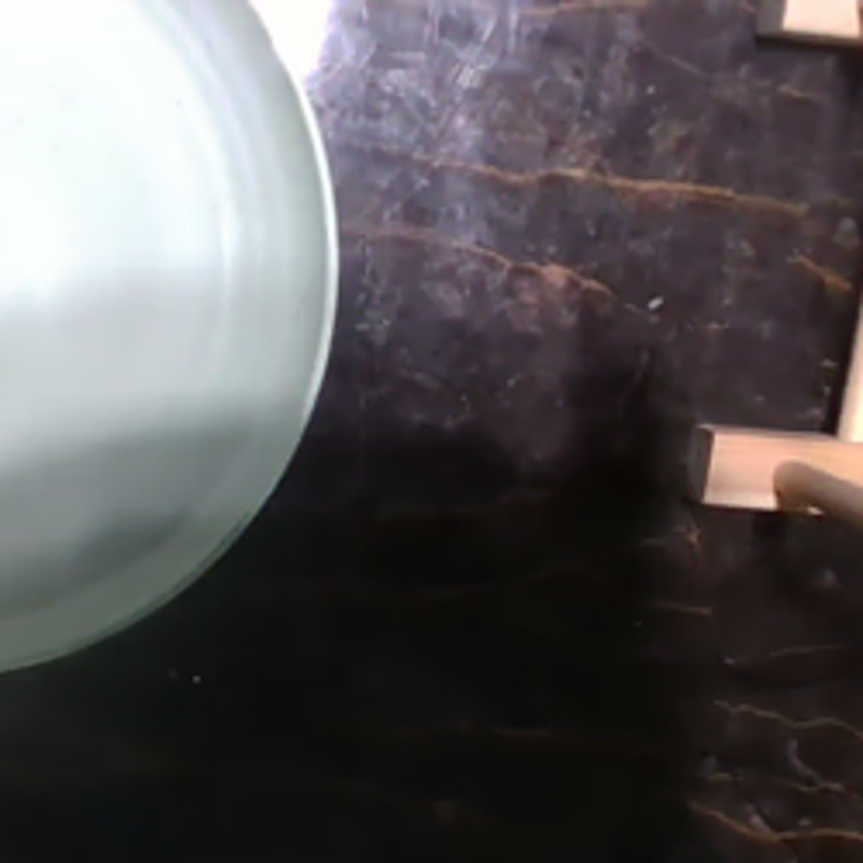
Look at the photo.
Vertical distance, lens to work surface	40 cm
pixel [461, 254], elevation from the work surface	0 cm
